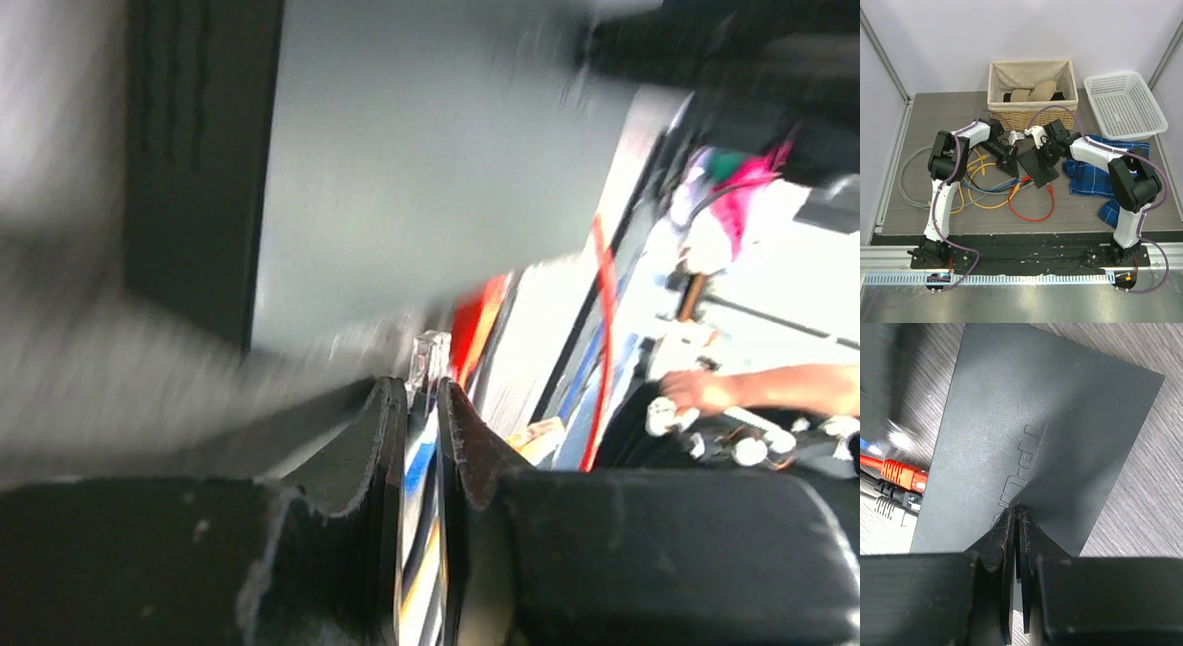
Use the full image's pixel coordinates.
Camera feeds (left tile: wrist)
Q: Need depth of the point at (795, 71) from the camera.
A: around 9.5 cm
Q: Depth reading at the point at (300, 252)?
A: around 6.4 cm
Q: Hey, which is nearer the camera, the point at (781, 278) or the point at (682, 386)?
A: the point at (682, 386)
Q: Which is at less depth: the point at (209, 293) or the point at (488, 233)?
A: the point at (209, 293)
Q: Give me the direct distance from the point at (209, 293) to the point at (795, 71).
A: around 10.7 cm
